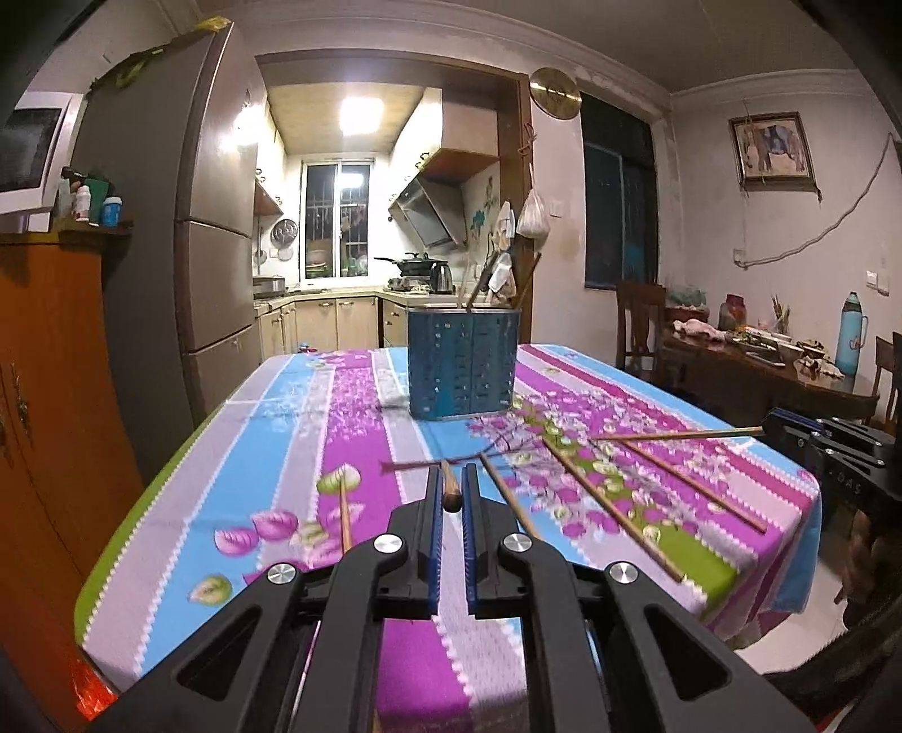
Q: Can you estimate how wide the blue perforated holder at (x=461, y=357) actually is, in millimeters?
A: That'd be about 141 mm.
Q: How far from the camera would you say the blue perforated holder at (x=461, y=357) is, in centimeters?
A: The blue perforated holder at (x=461, y=357) sits about 43.3 cm away.
